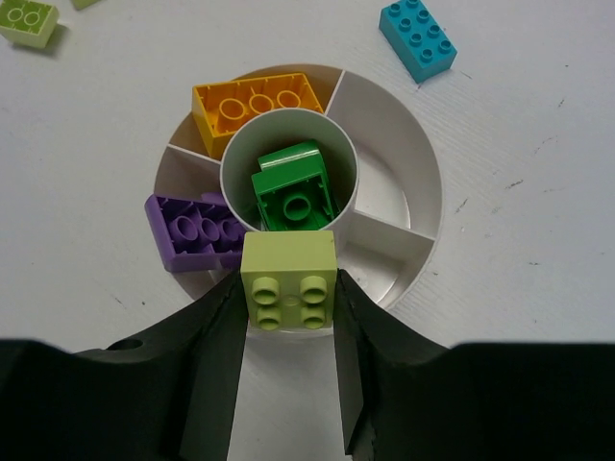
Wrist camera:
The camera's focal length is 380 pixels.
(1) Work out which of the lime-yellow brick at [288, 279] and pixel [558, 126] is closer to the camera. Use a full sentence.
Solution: Of the lime-yellow brick at [288, 279] and pixel [558, 126], the one in front from the camera's view is the lime-yellow brick at [288, 279].
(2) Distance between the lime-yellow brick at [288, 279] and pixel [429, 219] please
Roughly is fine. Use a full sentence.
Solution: The estimated distance from pixel [429, 219] to the lime-yellow brick at [288, 279] is 93 mm.
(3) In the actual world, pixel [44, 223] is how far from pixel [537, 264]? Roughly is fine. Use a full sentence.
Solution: The distance from pixel [44, 223] to pixel [537, 264] is 374 mm.
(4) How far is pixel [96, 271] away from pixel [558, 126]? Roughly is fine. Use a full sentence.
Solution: The segment joining pixel [96, 271] and pixel [558, 126] has a length of 372 mm.
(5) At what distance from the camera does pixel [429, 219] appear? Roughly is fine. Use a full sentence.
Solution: The range from the camera to pixel [429, 219] is 191 mm.
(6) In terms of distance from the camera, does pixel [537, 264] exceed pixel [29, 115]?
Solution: no
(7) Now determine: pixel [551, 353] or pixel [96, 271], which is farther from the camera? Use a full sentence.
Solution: Of pixel [551, 353] and pixel [96, 271], the one farther from the camera is pixel [96, 271].
